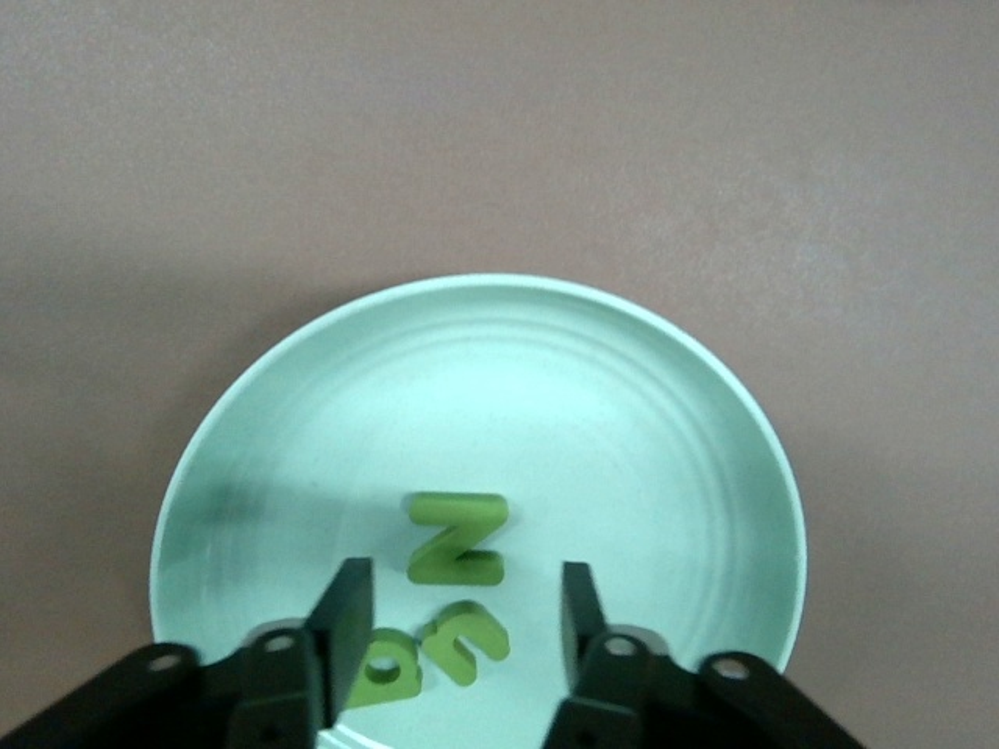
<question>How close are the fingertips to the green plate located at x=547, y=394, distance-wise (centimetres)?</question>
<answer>approx. 6.8 centimetres</answer>
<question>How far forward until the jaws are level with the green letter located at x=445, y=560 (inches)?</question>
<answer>approx. 1.2 inches</answer>
